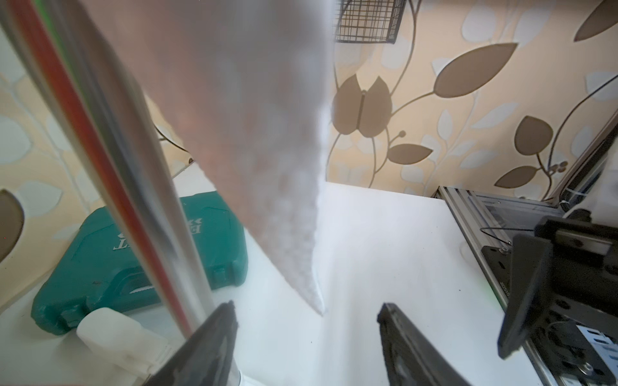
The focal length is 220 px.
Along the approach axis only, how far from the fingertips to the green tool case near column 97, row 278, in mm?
139
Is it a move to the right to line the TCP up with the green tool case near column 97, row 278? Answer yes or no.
No.
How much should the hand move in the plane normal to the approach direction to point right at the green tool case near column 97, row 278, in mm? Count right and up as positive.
[-273, -130]
